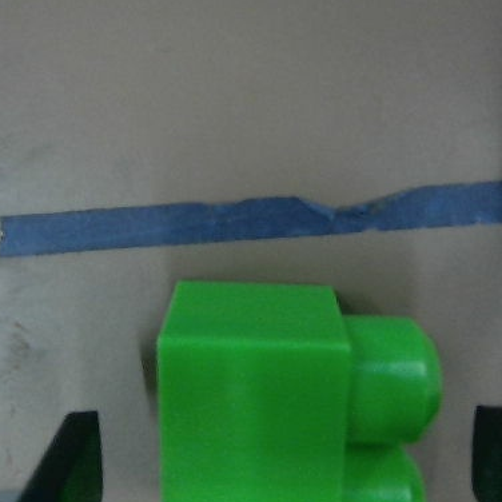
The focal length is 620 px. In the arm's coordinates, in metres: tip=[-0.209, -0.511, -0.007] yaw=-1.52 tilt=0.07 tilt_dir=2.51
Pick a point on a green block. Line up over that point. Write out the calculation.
Green block: at (275, 406)
Where the gripper would land: (283, 423)
Error right in the picture: about -0.002 m
Error up in the picture: about 0.024 m
Picture right, in the arm's axes = (cos(yaw), sin(yaw)) = (cos(-1.52), sin(-1.52)) = (0.051, -0.999)
Picture up, in the arm's axes = (-sin(yaw), cos(yaw)) = (0.999, 0.051)
Move = error right * picture right + error up * picture up = -0.002 * (0.051, -0.999) + 0.024 * (0.999, 0.051) = (0.024, 0.003) m
Goal = tip + move = (-0.209, -0.511) + (0.024, 0.003) = (-0.185, -0.508) m
Distance to move = sqrt(0.024^2 + 0.003^2) = 0.024 m
Lined up to begin with (within 0.02 m)? 0.024 >= 0.02, so no
